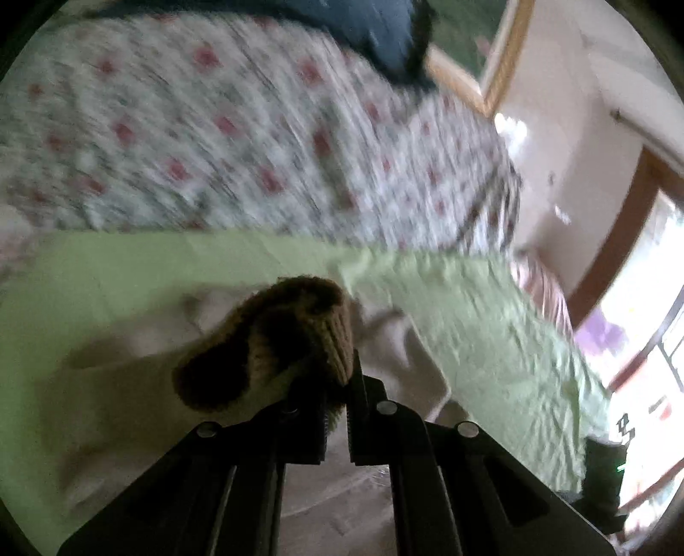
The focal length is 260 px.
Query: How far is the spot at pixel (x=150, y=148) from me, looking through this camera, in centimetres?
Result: 25
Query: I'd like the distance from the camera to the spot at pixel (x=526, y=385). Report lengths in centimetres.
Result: 39
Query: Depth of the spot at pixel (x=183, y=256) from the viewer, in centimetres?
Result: 33
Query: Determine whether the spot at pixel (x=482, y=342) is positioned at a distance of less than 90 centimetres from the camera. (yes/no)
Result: yes
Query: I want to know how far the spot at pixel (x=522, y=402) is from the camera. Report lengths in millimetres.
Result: 357
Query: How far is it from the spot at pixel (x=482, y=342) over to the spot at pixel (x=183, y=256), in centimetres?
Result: 54
